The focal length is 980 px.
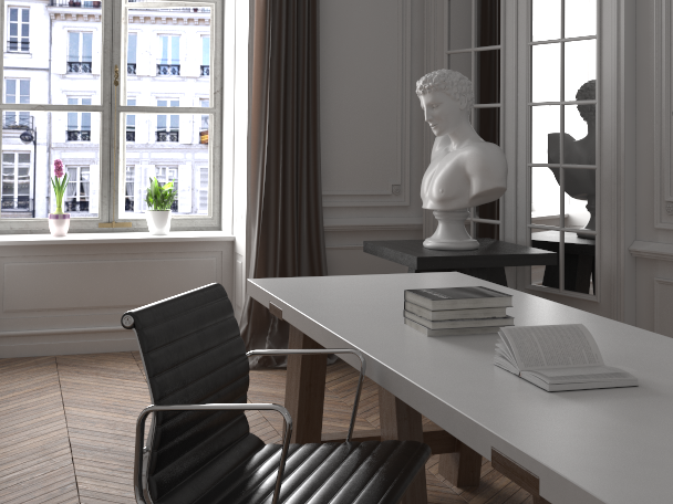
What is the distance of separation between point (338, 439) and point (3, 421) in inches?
70.4

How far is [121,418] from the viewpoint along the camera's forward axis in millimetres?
4671

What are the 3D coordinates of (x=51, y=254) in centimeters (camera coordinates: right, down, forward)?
(-170, 1, 588)

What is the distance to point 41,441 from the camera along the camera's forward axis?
4.31 metres

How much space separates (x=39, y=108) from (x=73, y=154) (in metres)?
2.94

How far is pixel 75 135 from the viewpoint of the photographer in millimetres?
8919

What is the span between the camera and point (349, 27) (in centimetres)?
593

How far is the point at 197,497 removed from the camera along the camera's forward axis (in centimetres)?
224

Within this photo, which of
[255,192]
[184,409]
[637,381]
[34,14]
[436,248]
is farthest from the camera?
[34,14]

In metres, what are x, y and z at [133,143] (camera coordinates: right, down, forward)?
(-1.90, -1.01, 9.08)

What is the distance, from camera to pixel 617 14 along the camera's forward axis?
474cm

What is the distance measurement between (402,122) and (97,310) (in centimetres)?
219

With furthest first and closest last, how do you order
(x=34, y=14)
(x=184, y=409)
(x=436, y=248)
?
(x=34, y=14) > (x=436, y=248) > (x=184, y=409)

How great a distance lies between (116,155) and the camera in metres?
6.23

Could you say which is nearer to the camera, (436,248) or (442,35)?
(436,248)

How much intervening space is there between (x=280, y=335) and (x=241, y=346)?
3238mm

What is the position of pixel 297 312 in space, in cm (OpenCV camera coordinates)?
(-13, 19, 320)

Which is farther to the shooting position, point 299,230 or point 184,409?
point 299,230

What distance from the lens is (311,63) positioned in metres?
5.75

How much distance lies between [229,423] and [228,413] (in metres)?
0.04

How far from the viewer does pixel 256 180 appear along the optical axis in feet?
18.9

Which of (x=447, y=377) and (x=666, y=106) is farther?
(x=666, y=106)

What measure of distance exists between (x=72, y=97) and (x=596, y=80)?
548cm
